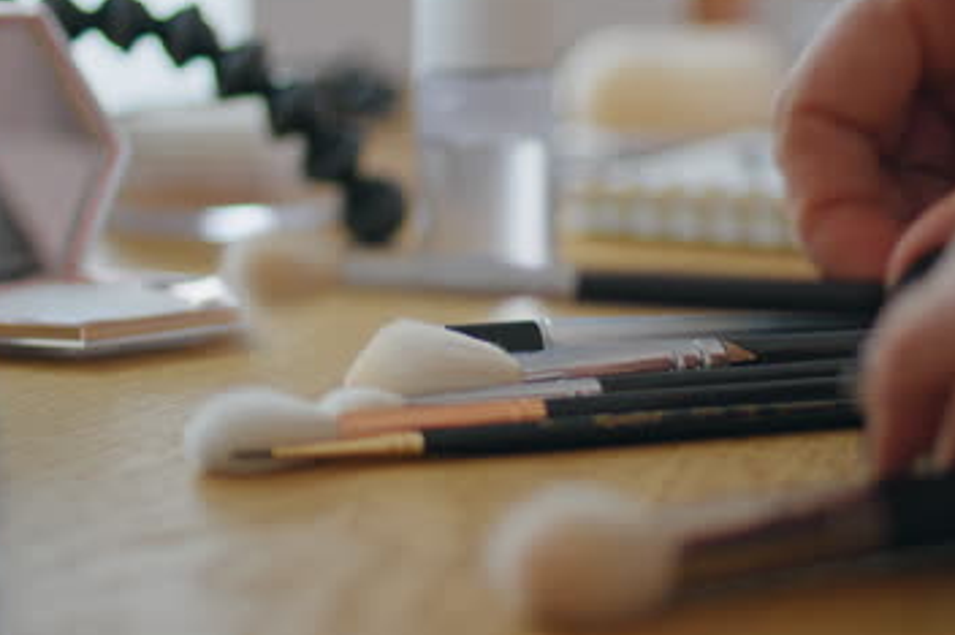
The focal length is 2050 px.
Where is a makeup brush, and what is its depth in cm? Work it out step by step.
Position in the image: (503, 278)
Edge pixels: (221, 267), (883, 294)
Span in the image = √((883 - 221)² + (294 - 267)²) = 663 px
Physical span ≈ 15.8 cm
Distance from the camera = focal length · physical span / span in the image = 2050 · 15.8 / 663 = 48.9 cm
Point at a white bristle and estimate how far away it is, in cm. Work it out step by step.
Position in the image: (581, 557)
Edge pixels: (486, 554), (676, 560)
Span in the image = √((676 - 486)² + (560 - 554)²) = 190 px
Physical span ≈ 3.1 cm
Distance from the camera = focal length · physical span / span in the image = 2050 · 3.1 / 190 = 33.4 cm
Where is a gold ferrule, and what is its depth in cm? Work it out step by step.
Position in the image: (440, 416)
Edge pixels: (340, 424), (543, 408)
Span in the image = √((543 - 340)² + (424 - 408)²) = 204 px
Physical span ≈ 4.1 cm
Distance from the camera = focal length · physical span / span in the image = 2050 · 4.1 / 204 = 41.2 cm
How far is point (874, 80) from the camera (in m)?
0.500
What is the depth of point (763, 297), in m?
0.490
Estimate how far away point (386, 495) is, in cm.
39.5
